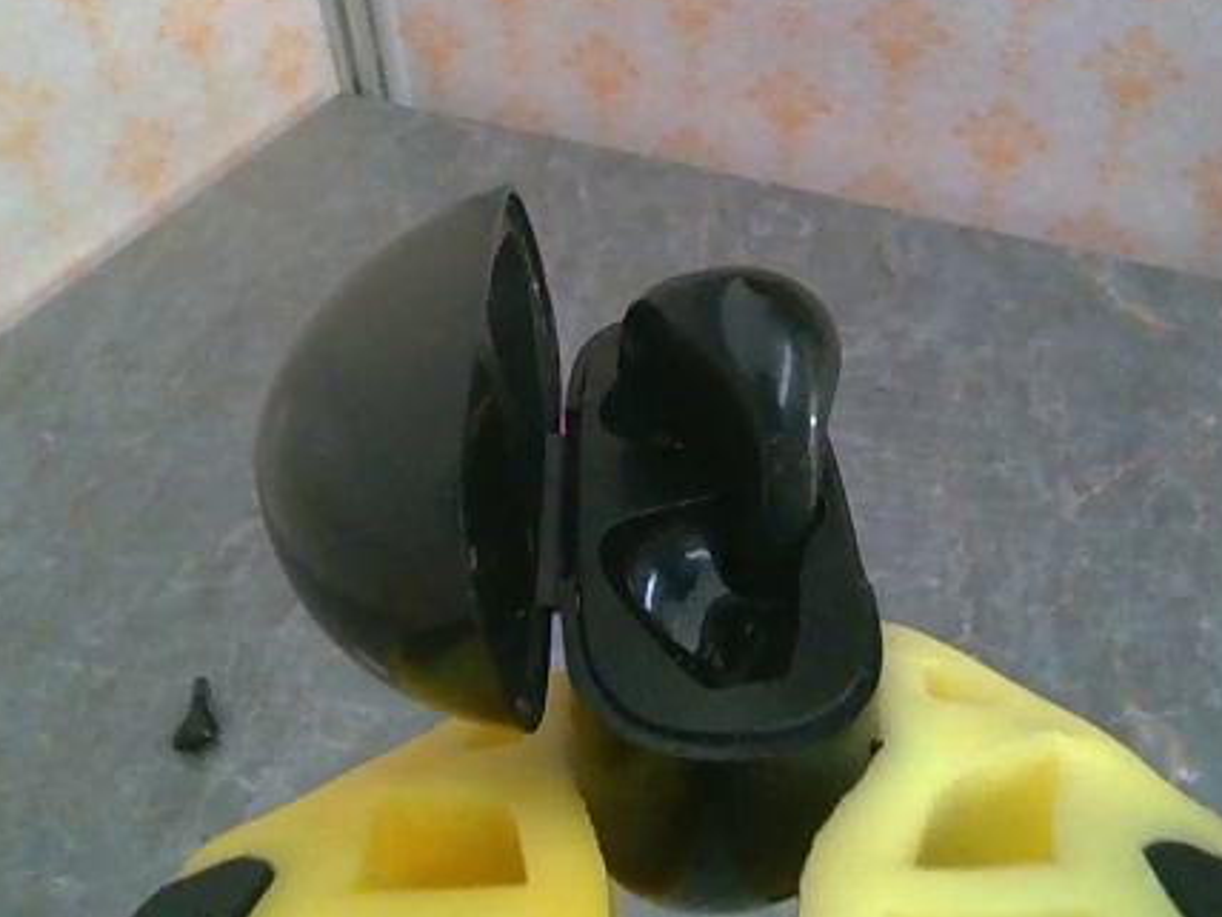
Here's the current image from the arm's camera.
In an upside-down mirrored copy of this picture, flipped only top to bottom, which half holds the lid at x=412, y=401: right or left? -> left
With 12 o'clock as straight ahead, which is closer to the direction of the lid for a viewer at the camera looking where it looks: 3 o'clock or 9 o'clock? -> 9 o'clock
